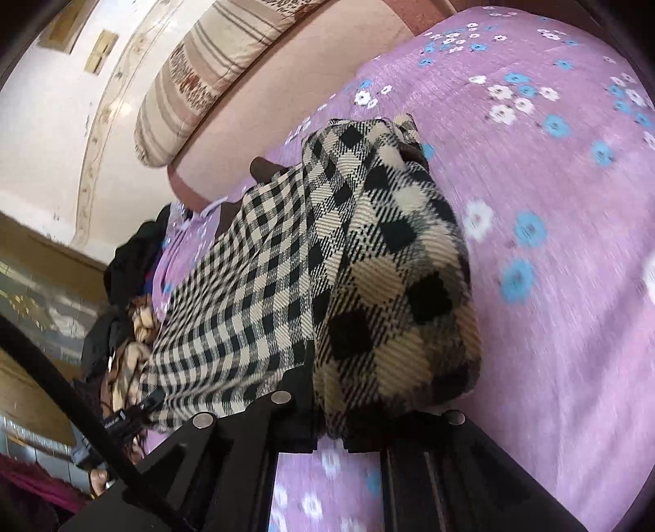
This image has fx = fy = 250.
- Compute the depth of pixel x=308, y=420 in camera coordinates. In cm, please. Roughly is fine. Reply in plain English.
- 7 cm, roughly.
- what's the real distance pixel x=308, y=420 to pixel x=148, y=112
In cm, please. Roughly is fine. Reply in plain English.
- My estimate is 73 cm.
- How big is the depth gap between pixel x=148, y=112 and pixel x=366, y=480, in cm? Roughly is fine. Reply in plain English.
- Roughly 29 cm.
